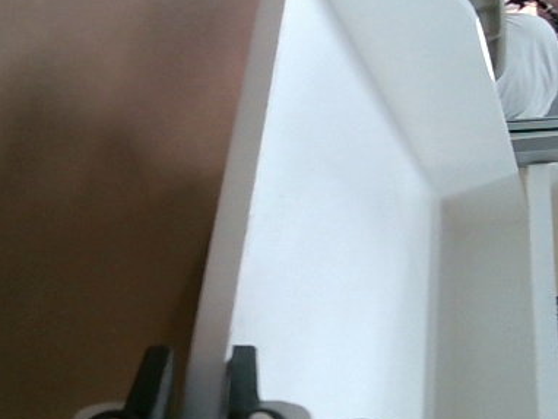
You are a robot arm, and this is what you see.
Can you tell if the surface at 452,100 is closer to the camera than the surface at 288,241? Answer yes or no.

No

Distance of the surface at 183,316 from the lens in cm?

38.4

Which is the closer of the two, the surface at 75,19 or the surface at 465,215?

surface at 75,19

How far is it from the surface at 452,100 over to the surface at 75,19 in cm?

21.5

